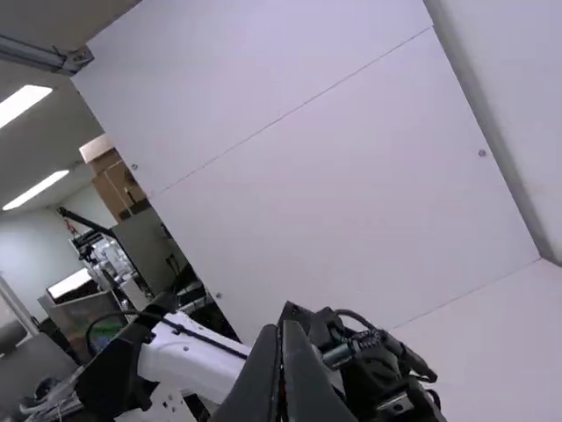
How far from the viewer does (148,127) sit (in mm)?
829

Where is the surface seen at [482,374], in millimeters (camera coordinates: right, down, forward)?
(372, 296, 633)

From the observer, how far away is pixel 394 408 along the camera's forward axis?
235 millimetres

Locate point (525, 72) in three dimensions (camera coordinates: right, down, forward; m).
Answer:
(0.424, -0.248, 0.594)

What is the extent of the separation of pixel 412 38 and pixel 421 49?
0.102ft

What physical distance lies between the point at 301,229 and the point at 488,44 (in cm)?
53.9

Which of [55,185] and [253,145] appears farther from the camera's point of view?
[55,185]

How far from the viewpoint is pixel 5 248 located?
3.928 m

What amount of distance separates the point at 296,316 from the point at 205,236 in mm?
606

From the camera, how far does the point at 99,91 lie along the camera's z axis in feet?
2.689

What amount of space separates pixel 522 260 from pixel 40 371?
2.722m

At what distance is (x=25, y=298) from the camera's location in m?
3.824

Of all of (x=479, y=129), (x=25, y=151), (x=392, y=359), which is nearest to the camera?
(x=392, y=359)

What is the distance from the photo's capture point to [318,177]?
82.4cm

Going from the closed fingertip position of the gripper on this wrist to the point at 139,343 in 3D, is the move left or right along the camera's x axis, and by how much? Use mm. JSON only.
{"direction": "left", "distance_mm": 143}

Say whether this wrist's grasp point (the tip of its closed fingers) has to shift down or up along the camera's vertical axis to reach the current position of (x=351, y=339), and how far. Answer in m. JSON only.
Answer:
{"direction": "down", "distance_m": 0.047}

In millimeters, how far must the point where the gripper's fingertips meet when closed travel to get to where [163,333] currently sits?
306

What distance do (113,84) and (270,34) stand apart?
0.390 metres

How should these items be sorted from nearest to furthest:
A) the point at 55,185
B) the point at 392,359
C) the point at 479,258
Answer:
the point at 392,359 → the point at 479,258 → the point at 55,185

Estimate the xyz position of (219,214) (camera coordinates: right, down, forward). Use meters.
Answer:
(-0.158, -0.002, 0.864)

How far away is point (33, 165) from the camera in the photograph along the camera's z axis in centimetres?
368.3

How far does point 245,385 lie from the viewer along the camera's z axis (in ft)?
0.202

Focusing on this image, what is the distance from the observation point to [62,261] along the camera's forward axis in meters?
4.390

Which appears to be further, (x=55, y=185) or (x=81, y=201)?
(x=81, y=201)

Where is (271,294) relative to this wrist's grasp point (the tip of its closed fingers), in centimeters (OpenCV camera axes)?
(-2.8, 17.1, 80.6)

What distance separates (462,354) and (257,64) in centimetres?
76.0

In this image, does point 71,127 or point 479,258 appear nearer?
point 479,258
